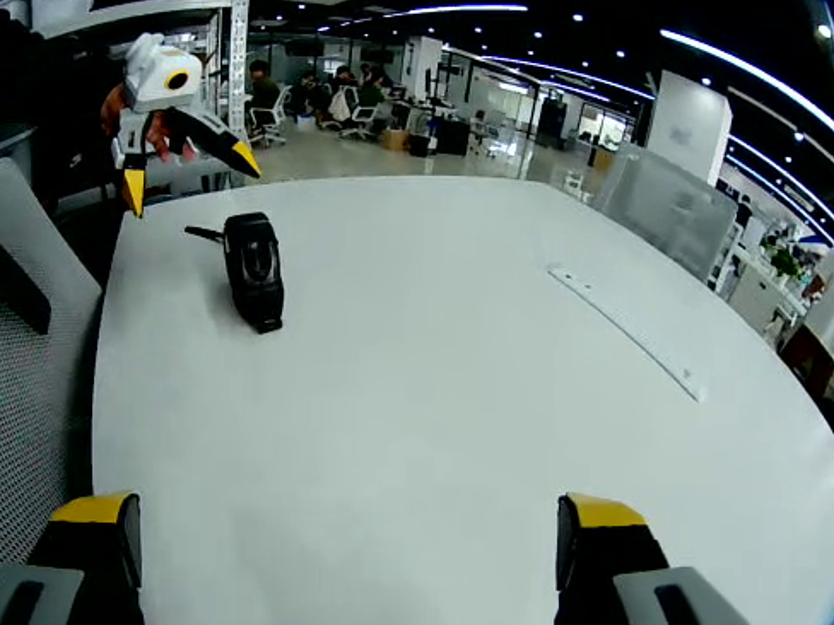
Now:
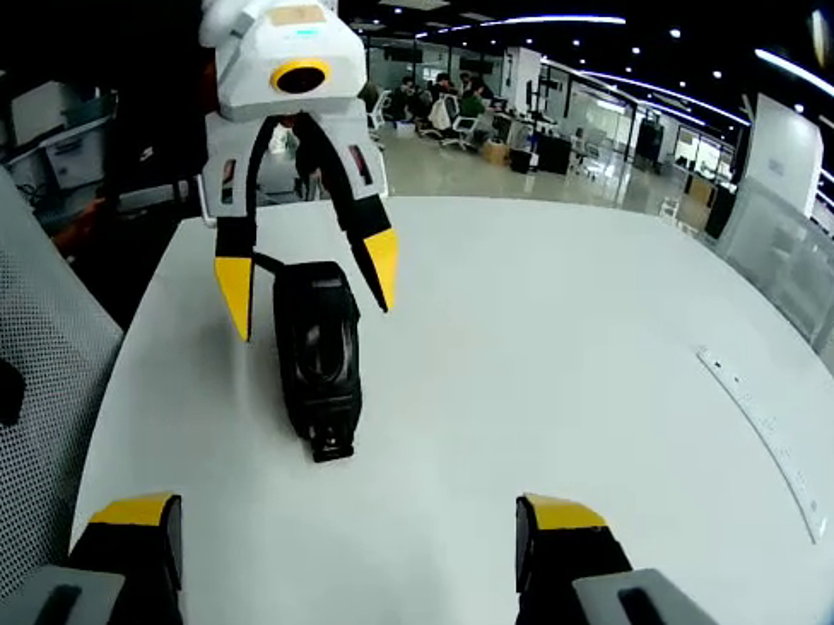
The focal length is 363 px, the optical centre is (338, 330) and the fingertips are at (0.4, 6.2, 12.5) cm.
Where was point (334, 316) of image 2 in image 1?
[263, 239]
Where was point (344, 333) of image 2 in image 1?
[270, 249]
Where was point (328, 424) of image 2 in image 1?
[265, 307]
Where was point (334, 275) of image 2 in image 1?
[260, 217]
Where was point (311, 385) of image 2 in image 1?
[253, 281]
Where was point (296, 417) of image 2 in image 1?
[242, 307]
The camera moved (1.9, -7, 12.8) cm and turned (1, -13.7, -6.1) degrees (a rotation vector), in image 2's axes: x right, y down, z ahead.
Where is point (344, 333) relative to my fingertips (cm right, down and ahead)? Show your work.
Match in image 1: (270, 249)
Lens distortion: too large to triangulate
Depth by eye ≈ 18.8 cm
Right of the camera = (x − centre x) × depth ÷ focal length = (344 − 338) × 18.8 ÷ 363 = 0.3 cm
Down from the camera = (y − centre y) × depth ÷ focal length = (333 − 330) × 18.8 ÷ 363 = 0.2 cm
From the fingertips = (right, down, depth) − fingertips = (0.3, 0.2, 18.8) − (0.4, 6.2, 12.5) = (-0.1, -6.0, 6.3) cm
Is that point where the fingertips would close? no
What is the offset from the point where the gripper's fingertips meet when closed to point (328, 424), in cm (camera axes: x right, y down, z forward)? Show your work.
Match in image 1: (265, 307)
Lens distortion: small
With the camera's turn undone = (265, 307) rotated by (-1, 13.7, 6.1) degrees = (355, 311)
Shift in y = 311 − 424 = -113 px
Pixels from centre = 311 − 330 = -19 px
Depth = (focal length × move down − pixels from centre × move ahead) ÷ shift = (363 × (-7) − (-19) × 12.8) ÷ (-113) = (-2541 − (-243.2)) ÷ (-113) = -2297.8 ÷ (-113) = 20.3 cm
Right of the camera = (x − centre x) × depth ÷ focal length = (328 − 338) × 20.3 ÷ 363 = -0.6 cm
Down from the camera = (y − centre y) × depth ÷ focal length = (424 − 330) × 20.3 ÷ 363 = 5.3 cm
From the fingertips = (right, down, depth) − fingertips = (-0.6, 5.3, 20.3) − (0.4, 6.2, 12.5) = (-1.0, -0.9, 7.8) cm
Is that point where the fingertips would close? no
